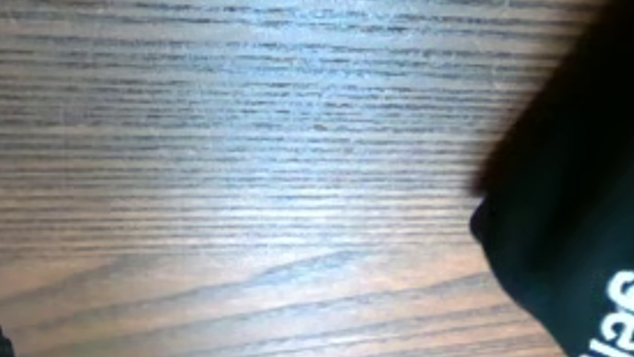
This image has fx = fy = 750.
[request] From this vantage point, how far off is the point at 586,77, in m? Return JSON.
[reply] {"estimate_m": 0.129}
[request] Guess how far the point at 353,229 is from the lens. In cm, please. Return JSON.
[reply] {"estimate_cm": 16.1}
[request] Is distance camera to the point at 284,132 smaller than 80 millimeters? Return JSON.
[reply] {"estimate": false}
